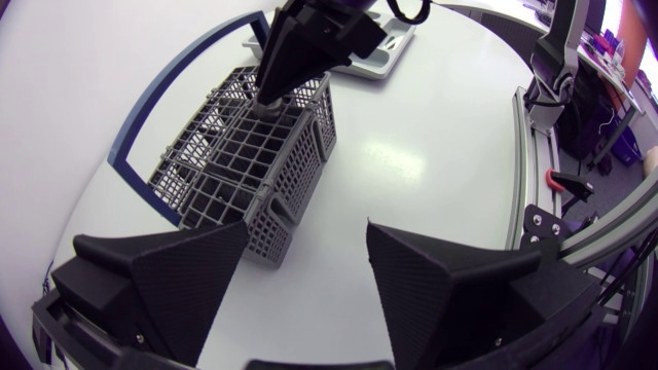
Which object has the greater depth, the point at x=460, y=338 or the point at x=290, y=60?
The point at x=290, y=60.
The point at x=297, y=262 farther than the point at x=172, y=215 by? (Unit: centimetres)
9.3 centimetres.
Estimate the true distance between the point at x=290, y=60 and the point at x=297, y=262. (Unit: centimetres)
22.1 centimetres.
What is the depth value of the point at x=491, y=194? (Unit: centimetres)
26.3 centimetres.
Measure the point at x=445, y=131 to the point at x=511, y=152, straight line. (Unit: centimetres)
12.8 centimetres.
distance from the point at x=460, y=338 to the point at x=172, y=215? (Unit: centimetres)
21.0 centimetres.
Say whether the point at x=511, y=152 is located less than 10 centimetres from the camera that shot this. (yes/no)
No.
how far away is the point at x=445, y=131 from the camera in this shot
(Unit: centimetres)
33.2 centimetres.
